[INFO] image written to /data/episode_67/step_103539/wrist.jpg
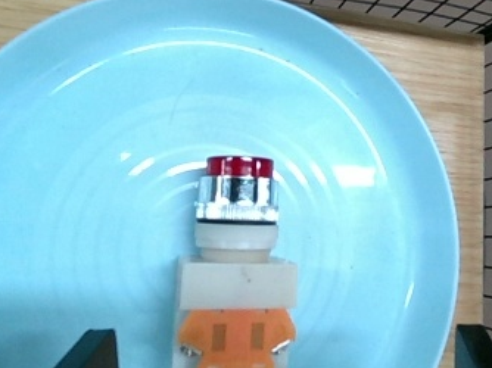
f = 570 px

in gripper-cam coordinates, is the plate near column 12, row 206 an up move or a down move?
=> Needs to go up.
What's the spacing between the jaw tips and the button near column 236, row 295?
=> The gap is 3.7 cm.
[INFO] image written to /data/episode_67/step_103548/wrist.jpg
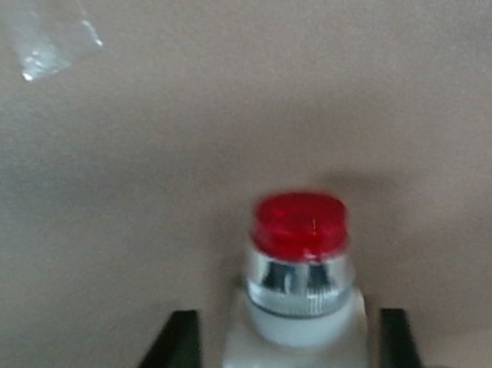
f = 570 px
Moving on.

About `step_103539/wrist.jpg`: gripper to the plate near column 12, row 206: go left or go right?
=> The plate near column 12, row 206? left.
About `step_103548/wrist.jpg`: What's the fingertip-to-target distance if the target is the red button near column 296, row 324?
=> roughly 2.8 cm
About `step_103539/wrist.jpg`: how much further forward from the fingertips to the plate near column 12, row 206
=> Looks like 2.9 cm.
